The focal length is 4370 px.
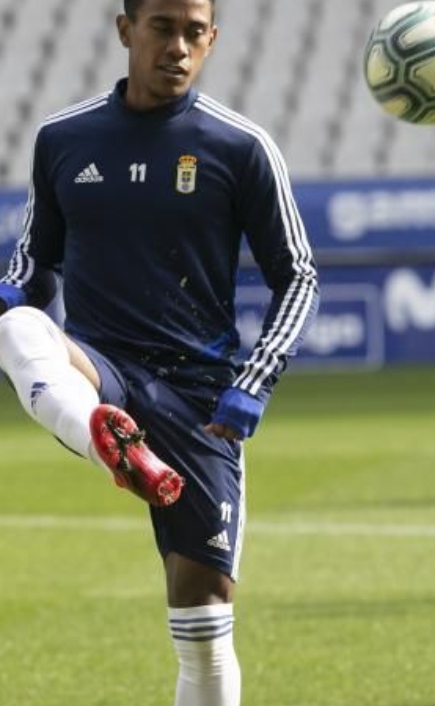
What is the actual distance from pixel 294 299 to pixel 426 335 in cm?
4542

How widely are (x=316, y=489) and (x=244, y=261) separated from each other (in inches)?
735

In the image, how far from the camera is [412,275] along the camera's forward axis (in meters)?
56.0

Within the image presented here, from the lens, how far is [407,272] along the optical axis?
183 ft

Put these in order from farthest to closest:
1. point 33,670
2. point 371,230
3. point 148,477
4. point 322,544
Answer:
1. point 371,230
2. point 322,544
3. point 33,670
4. point 148,477

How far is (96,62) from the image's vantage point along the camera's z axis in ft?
227

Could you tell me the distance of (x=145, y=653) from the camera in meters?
17.6

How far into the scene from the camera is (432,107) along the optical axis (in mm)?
12710

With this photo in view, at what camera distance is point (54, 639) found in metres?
18.4

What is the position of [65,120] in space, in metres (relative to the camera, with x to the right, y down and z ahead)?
(-0.38, -0.58, 10.81)

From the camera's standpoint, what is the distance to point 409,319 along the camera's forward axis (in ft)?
184

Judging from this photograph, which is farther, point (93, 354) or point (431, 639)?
point (431, 639)

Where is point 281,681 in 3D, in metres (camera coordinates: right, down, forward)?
(0.24, 1.22, 16.23)

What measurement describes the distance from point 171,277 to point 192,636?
0.88 metres

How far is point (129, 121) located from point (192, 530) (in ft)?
3.36

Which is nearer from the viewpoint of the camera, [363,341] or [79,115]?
[79,115]

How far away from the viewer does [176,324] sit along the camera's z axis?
1070 cm

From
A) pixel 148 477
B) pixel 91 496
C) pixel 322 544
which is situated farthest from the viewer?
pixel 91 496

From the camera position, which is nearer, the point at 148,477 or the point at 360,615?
the point at 148,477

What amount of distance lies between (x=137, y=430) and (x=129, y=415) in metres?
0.56

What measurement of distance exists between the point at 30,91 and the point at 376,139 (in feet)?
23.7

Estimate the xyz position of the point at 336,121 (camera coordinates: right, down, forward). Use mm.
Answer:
(1784, -3450, 65255)

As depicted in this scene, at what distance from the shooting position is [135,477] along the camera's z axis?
31.3 ft
